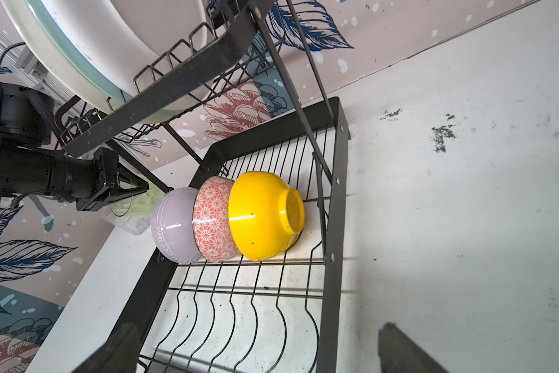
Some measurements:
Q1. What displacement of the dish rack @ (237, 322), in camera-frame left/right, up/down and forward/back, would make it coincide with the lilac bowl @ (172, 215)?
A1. left: 9.4cm, up: 12.5cm and forward: 3.4cm

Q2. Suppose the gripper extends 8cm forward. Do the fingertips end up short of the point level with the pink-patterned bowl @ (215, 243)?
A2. yep

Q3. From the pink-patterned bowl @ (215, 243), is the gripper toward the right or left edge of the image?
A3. right

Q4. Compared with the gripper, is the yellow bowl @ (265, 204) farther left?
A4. nope

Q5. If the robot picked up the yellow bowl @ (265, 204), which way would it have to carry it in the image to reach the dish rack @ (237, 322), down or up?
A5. down

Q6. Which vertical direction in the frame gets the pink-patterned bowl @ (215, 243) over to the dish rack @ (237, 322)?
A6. down

